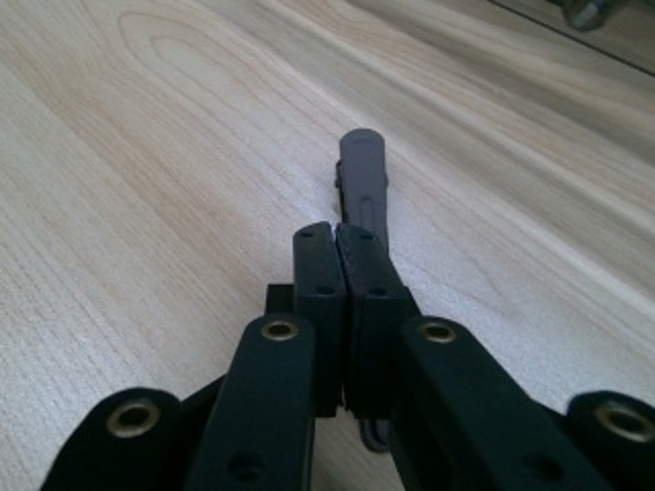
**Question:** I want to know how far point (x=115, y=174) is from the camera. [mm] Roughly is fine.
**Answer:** Around 129 mm.

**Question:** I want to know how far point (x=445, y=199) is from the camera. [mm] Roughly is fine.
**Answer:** Around 127 mm.

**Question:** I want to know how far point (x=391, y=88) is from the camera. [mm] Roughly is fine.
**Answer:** Around 148 mm.

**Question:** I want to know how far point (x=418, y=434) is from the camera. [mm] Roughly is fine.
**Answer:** Around 67 mm.

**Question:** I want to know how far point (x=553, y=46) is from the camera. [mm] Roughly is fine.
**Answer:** Around 159 mm.

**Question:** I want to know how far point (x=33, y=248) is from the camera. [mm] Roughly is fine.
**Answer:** Around 116 mm.

